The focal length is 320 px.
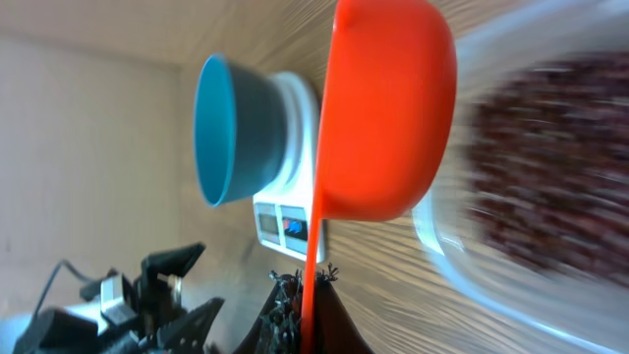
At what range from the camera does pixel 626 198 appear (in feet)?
0.382

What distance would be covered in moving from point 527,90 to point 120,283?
0.430 metres

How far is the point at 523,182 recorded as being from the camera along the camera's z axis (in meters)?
0.145

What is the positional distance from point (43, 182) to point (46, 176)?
0.056 ft

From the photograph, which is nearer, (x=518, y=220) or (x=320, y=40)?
(x=518, y=220)

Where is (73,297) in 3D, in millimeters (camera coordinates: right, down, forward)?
(-698, 356, 923)

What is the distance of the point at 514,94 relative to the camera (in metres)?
0.144

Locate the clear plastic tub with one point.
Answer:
[550,197]

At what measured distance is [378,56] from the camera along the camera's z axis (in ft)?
0.267

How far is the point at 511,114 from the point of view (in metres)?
0.147

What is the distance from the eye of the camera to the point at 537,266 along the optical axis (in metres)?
0.146

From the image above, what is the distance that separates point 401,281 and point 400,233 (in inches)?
1.54

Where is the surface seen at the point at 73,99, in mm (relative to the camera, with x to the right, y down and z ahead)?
(-651, -207, 861)

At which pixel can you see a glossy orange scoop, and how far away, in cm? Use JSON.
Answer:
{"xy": [383, 108], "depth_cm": 8.1}

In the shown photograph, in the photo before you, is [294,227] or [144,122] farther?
[144,122]

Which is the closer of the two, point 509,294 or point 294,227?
point 509,294

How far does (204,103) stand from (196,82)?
19.43 inches

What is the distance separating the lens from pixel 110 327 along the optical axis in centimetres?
40.0

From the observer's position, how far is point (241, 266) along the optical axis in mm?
569
